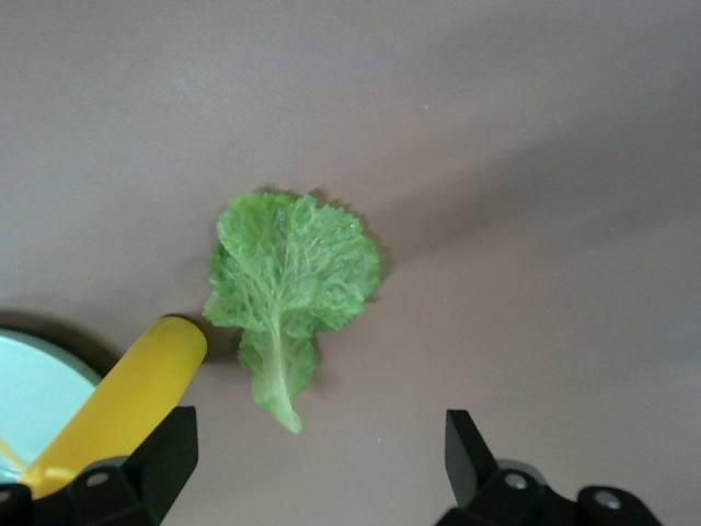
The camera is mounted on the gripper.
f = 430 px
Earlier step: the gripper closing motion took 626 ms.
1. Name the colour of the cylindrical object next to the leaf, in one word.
Yellow
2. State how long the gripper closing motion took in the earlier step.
626 ms
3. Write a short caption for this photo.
A robot gripper reaches over a pale surface with a green leaf, a yellow object and a light-coloured round item.
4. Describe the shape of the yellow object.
It is a long cylinder with a rounded end.
5. camera distance: the spot at pixel (569, 258) less than the spot at pixel (366, 76)?
no
6. Who's farther from the camera here, the lettuce leaf at (290, 274) or the spot at pixel (228, 367)?
the spot at pixel (228, 367)
